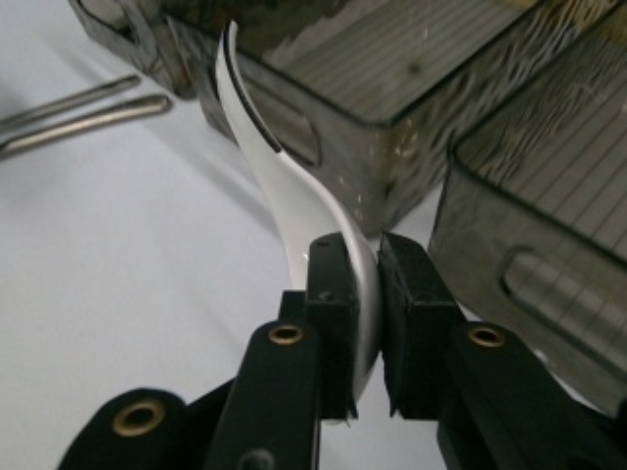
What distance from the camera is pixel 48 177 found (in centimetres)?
27.1

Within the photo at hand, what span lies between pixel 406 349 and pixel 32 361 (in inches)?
7.81

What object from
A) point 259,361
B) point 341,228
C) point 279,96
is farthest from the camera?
point 279,96

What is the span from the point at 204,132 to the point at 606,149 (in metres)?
0.240

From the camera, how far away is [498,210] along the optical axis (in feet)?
0.443

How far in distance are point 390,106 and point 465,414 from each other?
23.9 centimetres

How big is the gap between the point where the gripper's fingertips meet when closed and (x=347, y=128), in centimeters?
7.1

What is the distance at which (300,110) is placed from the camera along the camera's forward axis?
7.21 inches

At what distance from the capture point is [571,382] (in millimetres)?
167

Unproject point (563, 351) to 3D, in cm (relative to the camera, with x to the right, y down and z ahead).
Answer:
(9.3, 4.4, 15.7)

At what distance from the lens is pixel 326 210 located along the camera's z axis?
10.9 centimetres

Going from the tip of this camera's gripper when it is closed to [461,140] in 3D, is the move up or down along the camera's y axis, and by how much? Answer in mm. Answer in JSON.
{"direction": "up", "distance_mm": 38}

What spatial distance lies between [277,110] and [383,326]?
0.454 ft

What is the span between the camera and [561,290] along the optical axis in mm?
141

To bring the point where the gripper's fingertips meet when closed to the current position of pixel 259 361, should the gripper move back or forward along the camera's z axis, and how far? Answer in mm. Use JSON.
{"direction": "back", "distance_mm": 49}

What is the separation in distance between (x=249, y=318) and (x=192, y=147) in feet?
0.418

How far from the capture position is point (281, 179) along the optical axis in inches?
4.94

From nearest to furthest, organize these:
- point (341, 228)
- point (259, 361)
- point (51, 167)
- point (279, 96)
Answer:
point (259, 361) < point (341, 228) < point (279, 96) < point (51, 167)

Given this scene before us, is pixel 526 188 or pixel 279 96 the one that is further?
pixel 526 188

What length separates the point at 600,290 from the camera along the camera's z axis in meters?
0.124

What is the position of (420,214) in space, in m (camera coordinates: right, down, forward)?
(0.056, -0.011, 0.223)

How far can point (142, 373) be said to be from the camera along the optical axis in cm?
19.0

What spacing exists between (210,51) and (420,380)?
190mm

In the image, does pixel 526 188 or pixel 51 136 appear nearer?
pixel 526 188

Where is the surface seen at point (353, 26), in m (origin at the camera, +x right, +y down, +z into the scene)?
(0.032, -0.164, 0.332)

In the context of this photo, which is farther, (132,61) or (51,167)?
(132,61)

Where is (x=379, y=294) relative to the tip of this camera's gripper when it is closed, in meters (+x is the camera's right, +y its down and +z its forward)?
(0.004, 0.006, -0.020)
